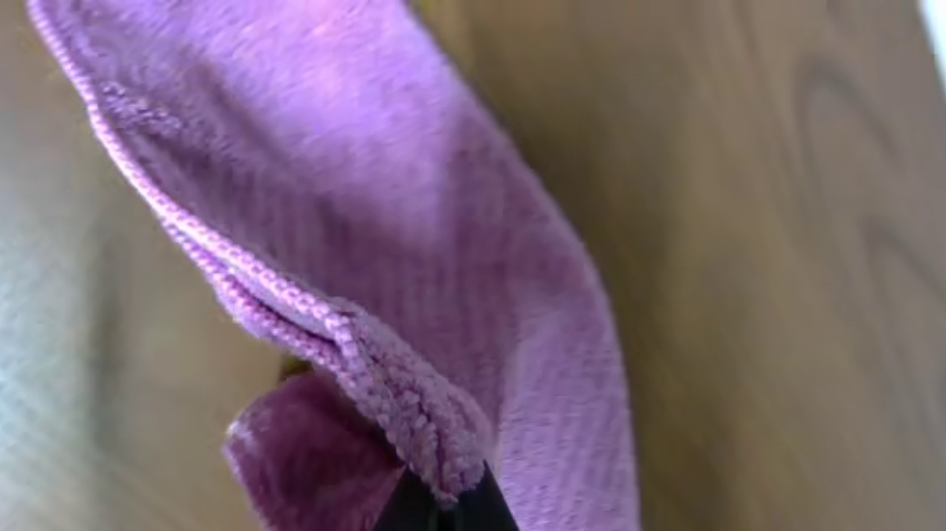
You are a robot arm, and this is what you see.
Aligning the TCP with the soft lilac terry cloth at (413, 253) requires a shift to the left.
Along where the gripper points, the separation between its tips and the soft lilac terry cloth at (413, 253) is 0.10 metres.
